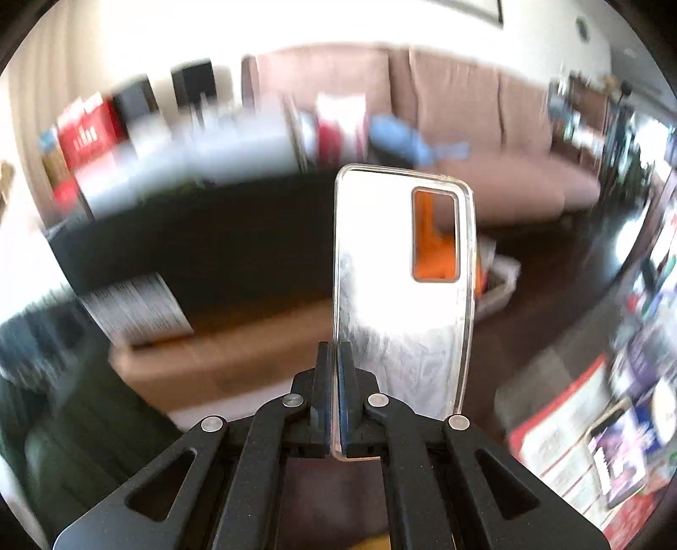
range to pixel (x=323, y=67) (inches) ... 30.3
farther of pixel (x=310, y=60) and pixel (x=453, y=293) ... pixel (x=310, y=60)
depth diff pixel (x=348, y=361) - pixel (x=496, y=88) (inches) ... -29.0
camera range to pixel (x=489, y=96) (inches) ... 34.0
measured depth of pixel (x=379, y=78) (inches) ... 31.9
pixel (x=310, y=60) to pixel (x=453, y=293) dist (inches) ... 42.8
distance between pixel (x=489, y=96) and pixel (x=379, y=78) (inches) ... 23.3
